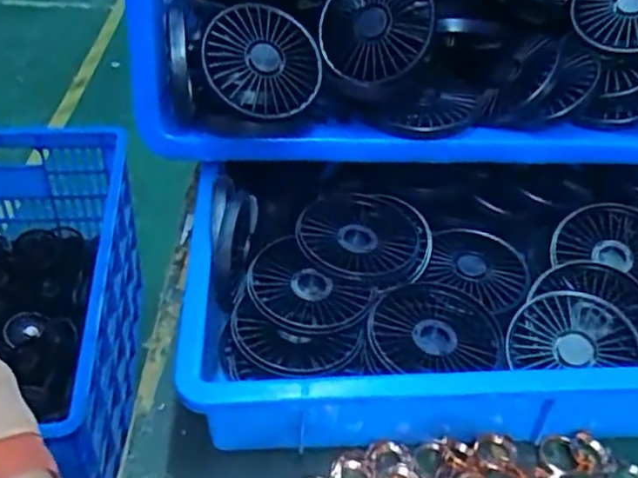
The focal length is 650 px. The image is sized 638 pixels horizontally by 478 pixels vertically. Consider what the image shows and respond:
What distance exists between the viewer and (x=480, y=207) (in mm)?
523

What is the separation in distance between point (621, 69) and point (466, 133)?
140 mm

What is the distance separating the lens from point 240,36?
1.477ft

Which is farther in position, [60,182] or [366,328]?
[60,182]

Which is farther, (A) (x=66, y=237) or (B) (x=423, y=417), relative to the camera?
(A) (x=66, y=237)

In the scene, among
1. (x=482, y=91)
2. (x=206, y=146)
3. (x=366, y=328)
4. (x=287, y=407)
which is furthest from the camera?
(x=482, y=91)

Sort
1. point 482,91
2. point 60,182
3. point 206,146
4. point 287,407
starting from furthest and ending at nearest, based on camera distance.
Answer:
point 60,182 > point 482,91 > point 206,146 > point 287,407

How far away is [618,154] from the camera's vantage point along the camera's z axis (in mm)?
501

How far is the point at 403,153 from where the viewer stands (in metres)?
0.486

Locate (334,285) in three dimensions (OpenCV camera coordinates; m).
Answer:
(0.011, 0.033, 0.457)

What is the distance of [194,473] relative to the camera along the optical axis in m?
0.399

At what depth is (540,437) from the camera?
415 millimetres

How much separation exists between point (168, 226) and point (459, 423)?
130.6 cm

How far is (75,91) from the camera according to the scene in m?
1.964

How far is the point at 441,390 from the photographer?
1.184ft

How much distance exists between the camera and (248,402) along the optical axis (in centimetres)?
35.2

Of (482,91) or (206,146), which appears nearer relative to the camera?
(206,146)

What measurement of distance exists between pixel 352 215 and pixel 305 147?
0.203 ft

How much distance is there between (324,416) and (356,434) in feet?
0.121

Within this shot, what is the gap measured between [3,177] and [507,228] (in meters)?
1.018

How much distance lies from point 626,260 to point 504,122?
13.9 centimetres

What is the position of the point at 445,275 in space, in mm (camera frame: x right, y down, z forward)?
(92, 26, 475)

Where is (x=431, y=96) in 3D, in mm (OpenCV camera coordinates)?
(87, -110, 500)
